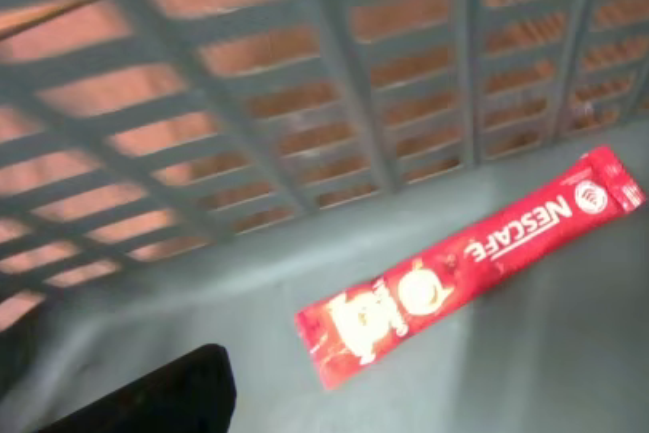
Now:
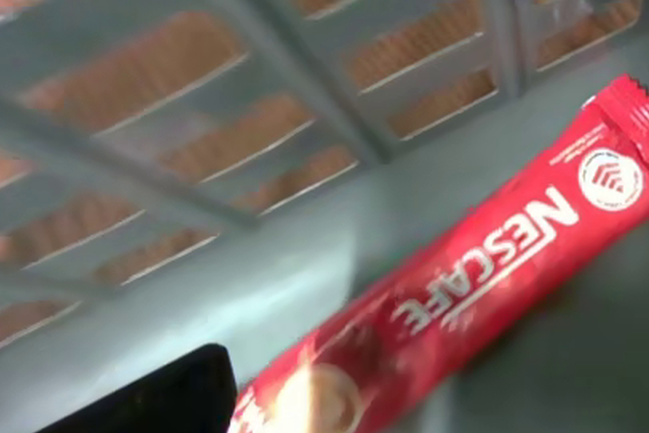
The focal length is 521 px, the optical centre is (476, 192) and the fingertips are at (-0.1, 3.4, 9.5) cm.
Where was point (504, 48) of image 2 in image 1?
[550, 121]
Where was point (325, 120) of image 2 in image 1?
[463, 139]
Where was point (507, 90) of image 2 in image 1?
[546, 141]
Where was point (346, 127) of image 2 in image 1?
[470, 143]
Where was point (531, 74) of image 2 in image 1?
[560, 135]
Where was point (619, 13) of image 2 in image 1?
[607, 114]
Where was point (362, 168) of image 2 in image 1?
[464, 169]
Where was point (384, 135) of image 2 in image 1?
[481, 153]
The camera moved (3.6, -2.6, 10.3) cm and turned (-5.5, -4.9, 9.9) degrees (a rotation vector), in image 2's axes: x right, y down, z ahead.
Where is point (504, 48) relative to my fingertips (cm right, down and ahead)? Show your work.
In image 1: (550, 121)
Lens distortion: small
Corrected for the turn = (550, 121) rotated by (5.5, 4.9, -9.9) degrees = (580, 52)
Disparity in x = 580 - 504 = 76 px
Pixels from centre = 580 - 476 = 104 px
Depth = (focal length × move right - pixels from centre × move ahead) / disparity = (521 × 3.6 - 104 × 10.3) / 76 = (1875.6 - 1071.2) / 76 = 804.4 / 76 = 10.6 cm
Right of the camera = (x - centre x) × depth / focal length = (504 - 476) × 10.6 / 521 = 0.6 cm
Down from the camera = (y - centre y) × depth / focal length = (48 - 192) × 10.6 / 521 = -2.9 cm
From the fingertips = (right, down, depth) - fingertips = (0.6, -2.9, 10.6) - (-0.1, 3.4, 9.5) = (0.7, -6.3, 1.1) cm
Between the fingers? no
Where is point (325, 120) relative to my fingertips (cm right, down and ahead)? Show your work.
In image 1: (463, 139)
Lens distortion: small
Corrected for the turn = (463, 139) rotated by (5.5, 4.9, -9.9) degrees = (494, 87)
Disparity in x = 494 - 325 = 169 px
Pixels from centre = 494 - 476 = 18 px
Depth = (focal length × move right - pixels from centre × move ahead) / disparity = (521 × 3.6 - 18 × 10.3) / 169 = (1875.6 - 185.4) / 169 = 1690.2 / 169 = 10.0 cm
Right of the camera = (x - centre x) × depth / focal length = (325 - 476) × 10.0 / 521 = -2.9 cm
Down from the camera = (y - centre y) × depth / focal length = (120 - 192) × 10.0 / 521 = -1.4 cm
From the fingertips = (right, down, depth) - fingertips = (-2.9, -1.4, 10.0) - (-0.1, 3.4, 9.5) = (-2.8, -4.8, 0.5) cm
Between the fingers? no
